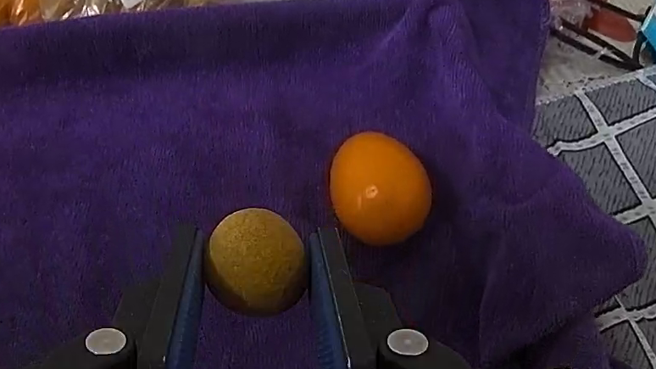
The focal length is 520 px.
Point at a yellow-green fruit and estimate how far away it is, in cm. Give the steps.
Pixel: (253, 261)
Edge pixels: (251, 314), (263, 208)
Span in pixels = sqrt((263 - 251)**2 + (314 - 208)**2) = 107 px
Real span ~ 2.4 cm
Distance = focal length * real span / span in pixels = 520 * 2.4 / 107 = 11.7 cm
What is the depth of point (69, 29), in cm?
22.4
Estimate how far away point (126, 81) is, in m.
0.228
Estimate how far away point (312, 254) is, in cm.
10.8
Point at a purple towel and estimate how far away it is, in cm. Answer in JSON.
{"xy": [51, 154], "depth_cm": 20.4}
